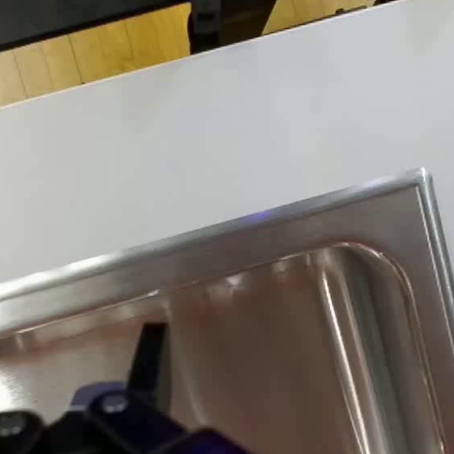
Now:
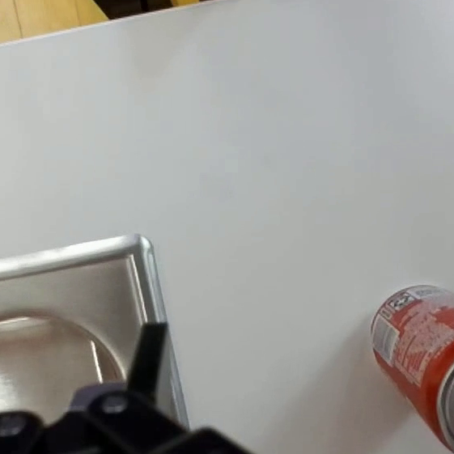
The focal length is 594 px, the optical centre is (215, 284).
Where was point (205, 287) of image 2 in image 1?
out of view
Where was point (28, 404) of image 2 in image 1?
[329, 319]
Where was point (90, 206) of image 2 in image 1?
[379, 149]
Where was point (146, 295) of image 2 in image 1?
[427, 216]
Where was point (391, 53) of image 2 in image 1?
out of view
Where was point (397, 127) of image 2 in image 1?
out of view
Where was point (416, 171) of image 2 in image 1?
out of view
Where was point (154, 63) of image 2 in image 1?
[426, 30]
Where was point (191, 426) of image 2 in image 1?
out of view
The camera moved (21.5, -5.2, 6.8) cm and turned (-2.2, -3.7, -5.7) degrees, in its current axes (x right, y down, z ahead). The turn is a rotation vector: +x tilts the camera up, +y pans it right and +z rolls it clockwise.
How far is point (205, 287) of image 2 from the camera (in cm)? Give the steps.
In image 1: out of view, so can't triangulate
Estimated depth ≈ 32.9 cm
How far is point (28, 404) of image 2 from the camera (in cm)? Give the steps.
In image 1: (329, 319)
Lens distortion: small
With the camera's turn undone = (329, 319) rotated by (2.2, 3.7, 5.7) degrees = (366, 310)
Parallax in x = 366 - 28 = 338 px
Pixels from centre = 366 - 215 = 151 px
Depth = (focal length × move right - pixels from centre × move ahead) / parallax = (594 × 21.5 - 151 × 6.8) / 338 = (12771 - 1026.8) / 338 = 11744.2 / 338 = 34.7 cm
